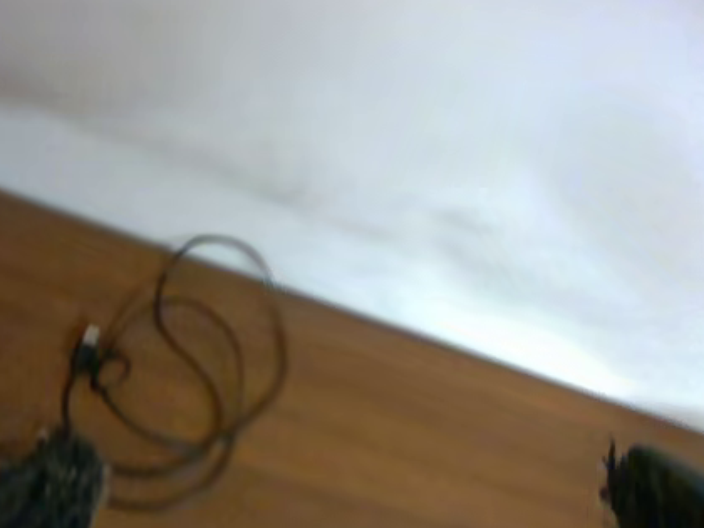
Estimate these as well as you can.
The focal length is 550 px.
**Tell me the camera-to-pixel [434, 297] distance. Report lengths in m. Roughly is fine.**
0.45 meters

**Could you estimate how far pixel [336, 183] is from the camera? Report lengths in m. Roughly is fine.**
0.36 meters

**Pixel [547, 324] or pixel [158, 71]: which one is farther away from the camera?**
pixel [547, 324]

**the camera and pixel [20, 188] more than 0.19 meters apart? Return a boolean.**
true

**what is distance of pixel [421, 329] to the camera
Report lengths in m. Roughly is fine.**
0.50 meters

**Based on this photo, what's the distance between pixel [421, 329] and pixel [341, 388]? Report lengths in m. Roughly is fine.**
0.10 meters

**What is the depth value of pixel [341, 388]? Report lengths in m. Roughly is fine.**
0.46 meters

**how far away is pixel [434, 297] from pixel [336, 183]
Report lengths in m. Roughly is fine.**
0.15 meters

